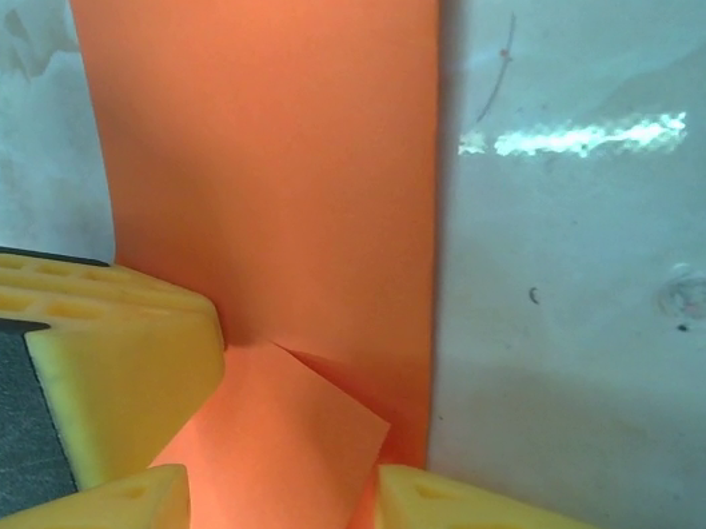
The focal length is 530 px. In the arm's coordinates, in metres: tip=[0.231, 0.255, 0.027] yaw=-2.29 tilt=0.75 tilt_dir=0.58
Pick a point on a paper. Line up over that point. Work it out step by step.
Paper: at (276, 452)
Spot straight below the gripper: (337, 449)
Error right in the image ≈ -0.016 m
Error up in the image ≈ -0.007 m
Image right, in the arm's axes = (cos(yaw), sin(yaw)) = (cos(-2.29), sin(-2.29)) = (-0.659, -0.752)
Image up, in the arm's axes = (-sin(yaw), cos(yaw)) = (0.752, -0.659)
Move = error right × image right + error up × image up = -0.016 × (-0.659, -0.752) + (-0.007) × (0.752, -0.659) = (0.005, 0.017) m
New position = tip + move = (0.231, 0.255) + (0.005, 0.017) = (0.236, 0.272) m
Distance to move = √(0.005² + 0.017²) = 0.018 m
Lined up to begin with (within 0.02 m)? 0.018 < 0.02, so yes
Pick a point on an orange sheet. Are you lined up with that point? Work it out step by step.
Orange sheet: at (262, 91)
Spot straight below the gripper: (337, 449)
Error right in the image ≈ -0.019 m
Error up in the image ≈ 0.069 m
Image right, in the arm's axes = (cos(yaw), sin(yaw)) = (cos(-2.29), sin(-2.29)) = (-0.659, -0.752)
Image up, in the arm's axes = (-sin(yaw), cos(yaw)) = (0.752, -0.659)
Move = error right × image right + error up × image up = -0.019 × (-0.659, -0.752) + 0.069 × (0.752, -0.659) = (0.064, -0.031) m
New position = tip + move = (0.231, 0.255) + (0.064, -0.031) = (0.295, 0.224) m
Distance to move = √(0.064² + (-0.031)²) = 0.071 m
Lined up (within 0.02 m)? 0.071 ≥ 0.02, so no
